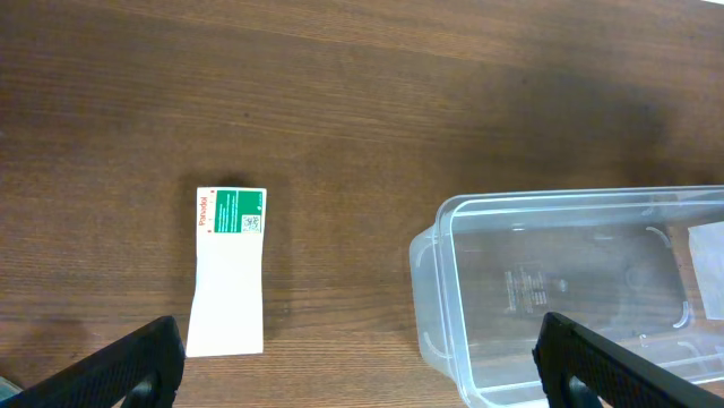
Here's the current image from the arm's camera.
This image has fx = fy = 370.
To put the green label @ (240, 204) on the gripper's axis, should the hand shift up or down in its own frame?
Go down.
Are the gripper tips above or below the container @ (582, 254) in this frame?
In the frame, the gripper tips are below the container @ (582, 254).
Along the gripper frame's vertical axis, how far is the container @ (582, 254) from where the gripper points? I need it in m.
Shift 0.131 m down.
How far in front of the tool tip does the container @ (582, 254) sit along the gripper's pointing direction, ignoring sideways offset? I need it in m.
The container @ (582, 254) is 0.232 m ahead.
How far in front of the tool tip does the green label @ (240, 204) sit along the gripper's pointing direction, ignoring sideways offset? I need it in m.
The green label @ (240, 204) is 0.178 m ahead.
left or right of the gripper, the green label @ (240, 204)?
Hmm, left.
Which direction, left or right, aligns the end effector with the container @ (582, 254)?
Easy: right.
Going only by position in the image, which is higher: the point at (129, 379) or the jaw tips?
The jaw tips are higher in the image.
